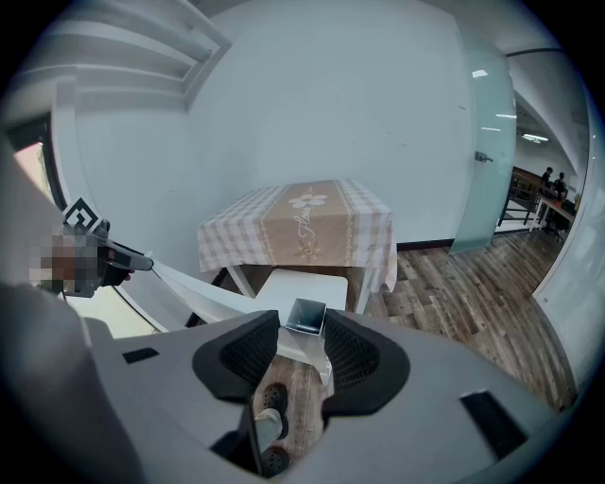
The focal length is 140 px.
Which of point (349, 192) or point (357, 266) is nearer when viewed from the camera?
point (357, 266)

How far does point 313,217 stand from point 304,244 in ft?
0.373

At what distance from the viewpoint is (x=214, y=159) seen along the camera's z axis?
99.4 cm

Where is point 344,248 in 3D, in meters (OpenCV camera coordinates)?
(0.158, 0.030, 0.521)

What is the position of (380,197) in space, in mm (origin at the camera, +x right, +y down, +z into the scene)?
(617, -339, 1021)

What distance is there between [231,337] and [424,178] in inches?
56.01

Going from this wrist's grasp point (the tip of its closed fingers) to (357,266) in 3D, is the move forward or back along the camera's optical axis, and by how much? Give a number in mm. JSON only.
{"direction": "forward", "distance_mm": 448}

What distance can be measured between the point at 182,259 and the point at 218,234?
0.629m

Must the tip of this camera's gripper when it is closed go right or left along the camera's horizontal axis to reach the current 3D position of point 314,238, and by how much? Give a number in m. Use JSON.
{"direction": "right", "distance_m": 0.051}

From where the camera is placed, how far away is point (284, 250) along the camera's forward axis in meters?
0.569

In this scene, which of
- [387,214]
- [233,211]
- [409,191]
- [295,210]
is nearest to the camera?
[387,214]

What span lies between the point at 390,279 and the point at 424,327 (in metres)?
0.657

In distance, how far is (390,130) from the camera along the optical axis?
30.21 inches

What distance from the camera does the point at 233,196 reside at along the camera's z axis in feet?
3.762

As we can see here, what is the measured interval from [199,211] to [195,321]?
90.3cm

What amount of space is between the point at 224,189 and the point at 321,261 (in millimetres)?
1079

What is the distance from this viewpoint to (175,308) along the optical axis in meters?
0.746

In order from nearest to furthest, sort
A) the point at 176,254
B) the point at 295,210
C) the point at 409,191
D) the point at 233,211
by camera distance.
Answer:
the point at 295,210 < the point at 233,211 < the point at 176,254 < the point at 409,191

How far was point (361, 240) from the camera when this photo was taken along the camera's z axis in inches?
19.37

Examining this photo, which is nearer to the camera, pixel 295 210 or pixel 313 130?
pixel 295 210

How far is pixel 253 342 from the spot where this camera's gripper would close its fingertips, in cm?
4.2

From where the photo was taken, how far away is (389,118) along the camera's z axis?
2.369 feet

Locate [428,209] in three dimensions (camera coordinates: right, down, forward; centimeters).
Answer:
(111.9, -27.2, 100.9)

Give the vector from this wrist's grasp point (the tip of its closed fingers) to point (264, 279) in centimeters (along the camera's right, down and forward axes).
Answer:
(-34.1, 30.6, 115.3)

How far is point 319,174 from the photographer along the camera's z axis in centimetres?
99.5

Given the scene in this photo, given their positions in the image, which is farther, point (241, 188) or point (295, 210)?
point (241, 188)

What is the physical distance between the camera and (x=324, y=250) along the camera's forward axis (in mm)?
538
